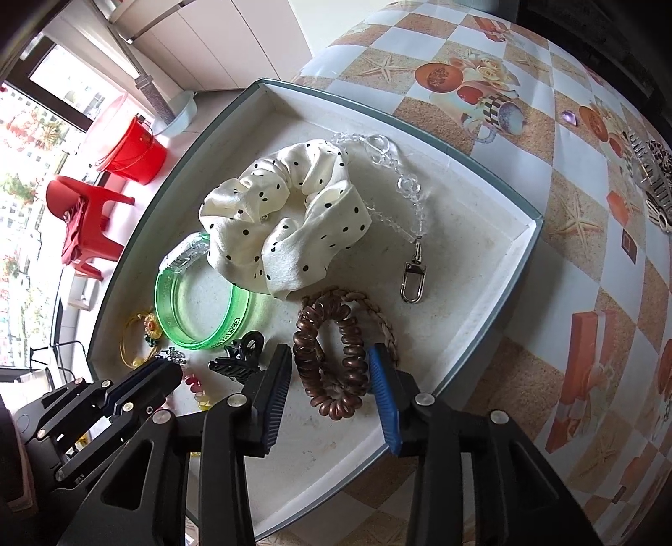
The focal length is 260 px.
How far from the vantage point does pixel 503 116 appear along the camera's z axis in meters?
0.134

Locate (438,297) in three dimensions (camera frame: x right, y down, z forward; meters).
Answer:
(0.058, 0.006, 0.130)

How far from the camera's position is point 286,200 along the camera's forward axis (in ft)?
0.407

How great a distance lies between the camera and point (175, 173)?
0.495ft

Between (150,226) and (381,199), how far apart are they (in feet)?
0.548

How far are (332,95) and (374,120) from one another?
0.032 metres

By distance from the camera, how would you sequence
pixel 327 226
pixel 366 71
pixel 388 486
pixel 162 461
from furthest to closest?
pixel 366 71 → pixel 388 486 → pixel 327 226 → pixel 162 461

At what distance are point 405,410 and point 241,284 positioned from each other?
8.5 centimetres

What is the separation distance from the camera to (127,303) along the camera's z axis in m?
0.175

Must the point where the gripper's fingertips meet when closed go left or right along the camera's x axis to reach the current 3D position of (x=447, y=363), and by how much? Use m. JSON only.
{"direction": "right", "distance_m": 0.055}

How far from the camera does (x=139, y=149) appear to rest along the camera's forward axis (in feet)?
2.872

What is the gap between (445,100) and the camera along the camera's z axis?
0.481 ft

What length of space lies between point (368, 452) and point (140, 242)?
208 millimetres

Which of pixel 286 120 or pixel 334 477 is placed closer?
pixel 334 477

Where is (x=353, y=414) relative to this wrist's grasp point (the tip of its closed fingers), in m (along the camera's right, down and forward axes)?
(0.013, 0.035, 0.002)

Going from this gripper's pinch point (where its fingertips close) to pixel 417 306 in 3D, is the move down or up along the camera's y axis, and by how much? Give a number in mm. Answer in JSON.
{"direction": "up", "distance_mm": 26}

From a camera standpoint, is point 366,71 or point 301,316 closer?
point 301,316

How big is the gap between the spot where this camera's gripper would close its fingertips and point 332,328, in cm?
1.7

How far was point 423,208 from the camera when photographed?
137mm

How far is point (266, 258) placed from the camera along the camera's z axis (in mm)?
101

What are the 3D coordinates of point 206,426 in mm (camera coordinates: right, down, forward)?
(-36, 41, 61)

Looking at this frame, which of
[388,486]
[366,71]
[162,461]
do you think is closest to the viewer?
[162,461]

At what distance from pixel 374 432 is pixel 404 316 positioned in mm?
68

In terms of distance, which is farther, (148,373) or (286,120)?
(286,120)

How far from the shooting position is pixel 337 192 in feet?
0.337

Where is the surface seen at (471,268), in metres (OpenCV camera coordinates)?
(0.078, -0.010, 0.128)

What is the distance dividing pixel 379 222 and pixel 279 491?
186mm
